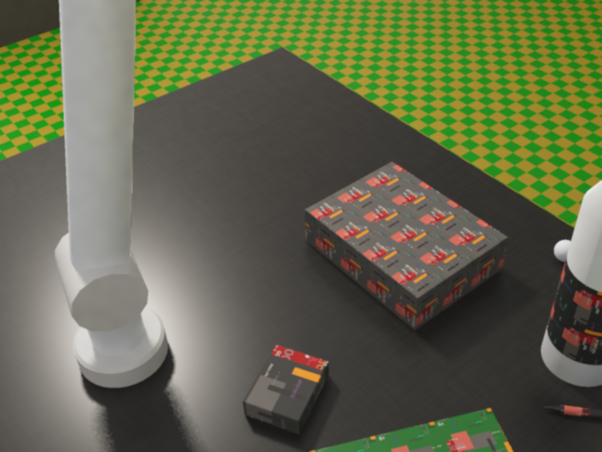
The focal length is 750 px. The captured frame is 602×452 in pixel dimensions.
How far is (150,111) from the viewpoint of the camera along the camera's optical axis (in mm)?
1334

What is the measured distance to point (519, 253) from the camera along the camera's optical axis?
103.4 centimetres

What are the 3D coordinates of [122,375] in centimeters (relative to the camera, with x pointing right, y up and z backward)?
(-20.8, -17.4, -87.0)

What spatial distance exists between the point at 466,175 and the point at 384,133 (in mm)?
166

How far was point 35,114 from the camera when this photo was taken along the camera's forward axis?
2661mm

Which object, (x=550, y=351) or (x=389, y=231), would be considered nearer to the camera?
(x=550, y=351)

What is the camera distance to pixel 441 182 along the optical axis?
3.789 ft

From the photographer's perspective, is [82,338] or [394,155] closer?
[82,338]

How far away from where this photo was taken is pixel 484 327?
0.938m

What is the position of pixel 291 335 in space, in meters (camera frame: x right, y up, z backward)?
(-0.012, -0.137, -0.939)

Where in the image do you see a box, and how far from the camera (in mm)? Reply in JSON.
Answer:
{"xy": [286, 389], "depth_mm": 846}

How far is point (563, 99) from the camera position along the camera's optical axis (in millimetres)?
2621

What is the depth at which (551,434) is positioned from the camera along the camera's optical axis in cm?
82.2

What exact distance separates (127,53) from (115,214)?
6.77 inches

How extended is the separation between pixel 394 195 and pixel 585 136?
1640 mm

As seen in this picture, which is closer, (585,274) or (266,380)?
(585,274)

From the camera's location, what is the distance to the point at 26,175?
1204mm

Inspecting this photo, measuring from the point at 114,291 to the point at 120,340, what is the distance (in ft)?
0.306
